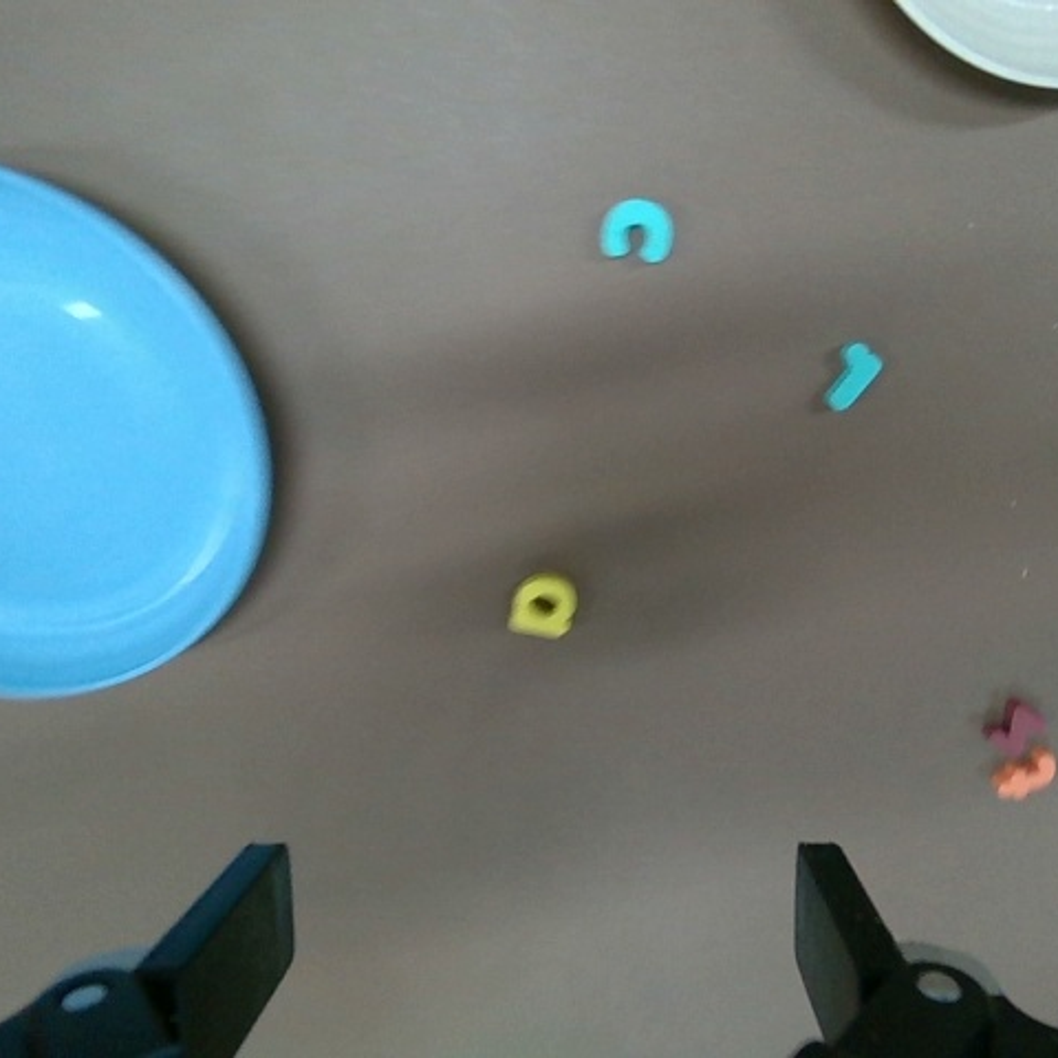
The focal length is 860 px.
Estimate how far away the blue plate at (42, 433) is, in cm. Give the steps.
Real size ≈ 18.5 cm
Opposite edges: (80, 201), (80, 693)
Size in the image = 693 - 201 = 492 px
Distance = focal length * real size / size in the image = 860 * 18.5 / 492 = 32.3 cm
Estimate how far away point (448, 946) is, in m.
0.429
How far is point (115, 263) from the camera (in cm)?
29.3
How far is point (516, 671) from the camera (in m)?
0.378
